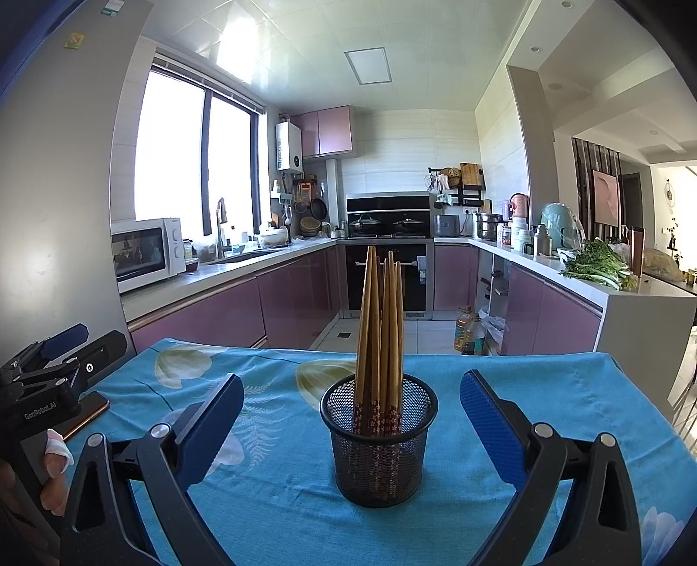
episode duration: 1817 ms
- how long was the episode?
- The episode lasted 1817 ms.
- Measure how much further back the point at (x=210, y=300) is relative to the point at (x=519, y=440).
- Estimated 82.3 cm.
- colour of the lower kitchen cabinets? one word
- Purple
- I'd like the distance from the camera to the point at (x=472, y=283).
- Roughly 224.9 cm from the viewpoint.
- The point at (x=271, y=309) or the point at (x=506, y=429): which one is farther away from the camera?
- the point at (x=271, y=309)
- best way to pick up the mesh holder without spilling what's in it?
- Grip the mesh body from both sides and keep it upright while lifting slowly.
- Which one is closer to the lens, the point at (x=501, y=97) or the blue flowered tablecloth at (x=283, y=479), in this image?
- The blue flowered tablecloth at (x=283, y=479) is nearer the lens.
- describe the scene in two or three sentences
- A kitchen with a window on the left and counters running around three sides. In front is a cloth-covered table with a mesh holder full of chopsticks between the gripper jaws. A microwave sits on the left counter and leafy greens lie on the right one.
